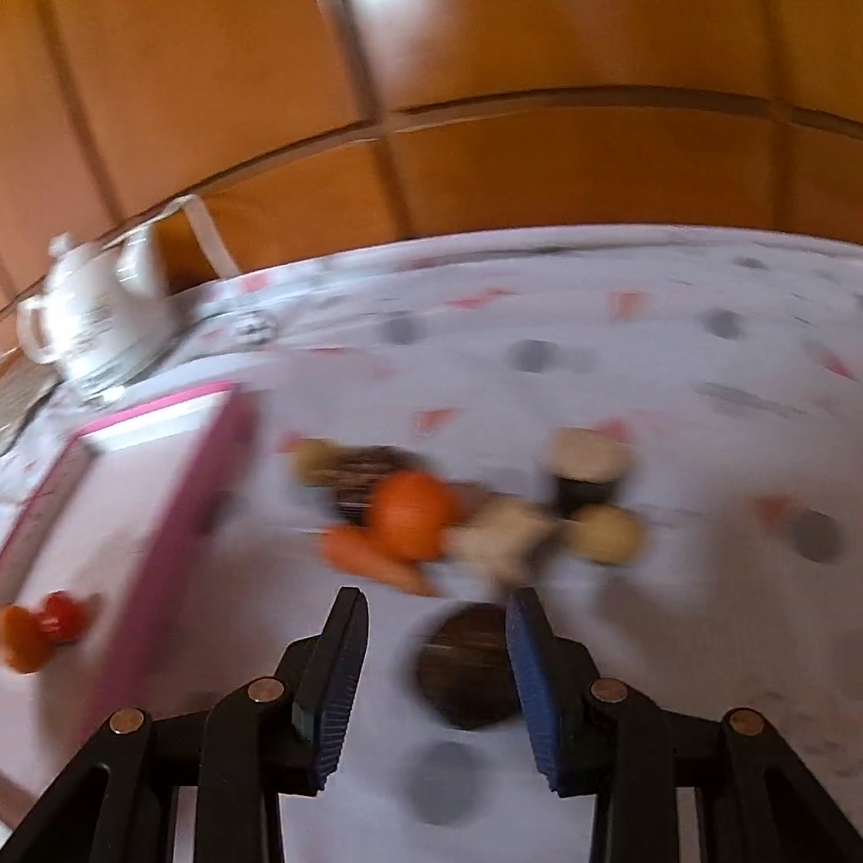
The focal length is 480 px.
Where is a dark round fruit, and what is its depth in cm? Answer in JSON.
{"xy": [466, 668], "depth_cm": 14.1}
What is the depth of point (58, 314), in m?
0.36
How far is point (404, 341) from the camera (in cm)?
33.2
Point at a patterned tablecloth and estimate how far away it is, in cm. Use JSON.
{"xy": [755, 367], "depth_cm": 24.4}
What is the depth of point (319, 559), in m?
0.21
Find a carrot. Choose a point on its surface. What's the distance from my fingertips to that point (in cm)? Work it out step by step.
Where the fingertips would meet: at (439, 603), depth ~ 12.9 cm
Carrot: at (374, 556), depth ~ 19.2 cm
Ahead = object depth - fingertip depth = 19.2 - 12.9 = 6.3 cm
Right of the fingertips ~ -2.6 cm
Down from the fingertips ~ -0.2 cm
Distance = sqrt(ahead**2 + right**2 + down**2) = sqrt(6.3**2 + (-2.6)**2 + (-0.2)**2) = 6.8 cm
